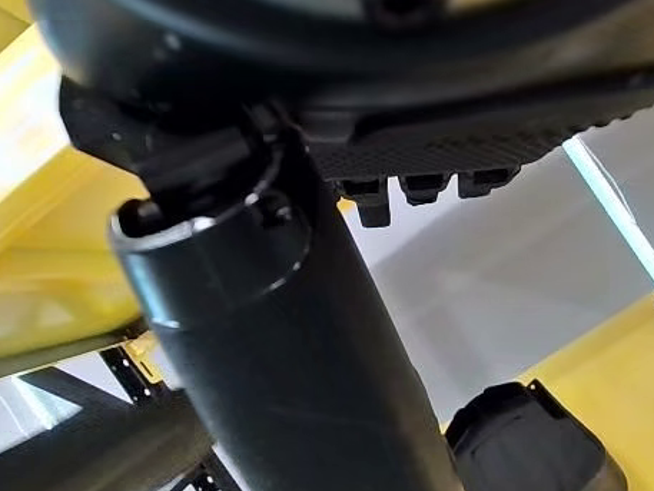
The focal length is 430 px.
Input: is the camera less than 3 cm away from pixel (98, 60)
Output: No.
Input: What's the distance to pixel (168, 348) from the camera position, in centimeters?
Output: 6.2 cm.
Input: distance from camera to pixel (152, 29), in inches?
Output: Estimated at 2.1 in.
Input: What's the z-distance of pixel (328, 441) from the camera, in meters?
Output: It's roughly 0.062 m from the lens.
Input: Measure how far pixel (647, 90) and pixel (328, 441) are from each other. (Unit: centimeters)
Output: ~6.8 cm
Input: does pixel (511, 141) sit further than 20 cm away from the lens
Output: No.
